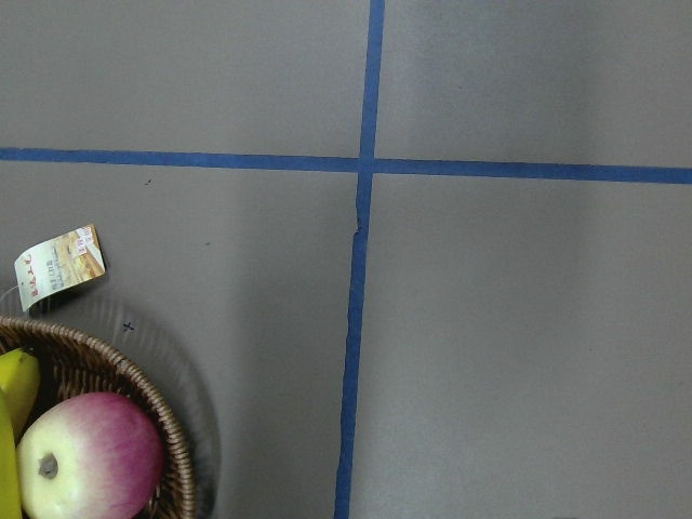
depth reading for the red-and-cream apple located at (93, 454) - 28 cm
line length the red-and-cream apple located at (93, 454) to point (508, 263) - 27 cm
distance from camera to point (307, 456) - 34 cm
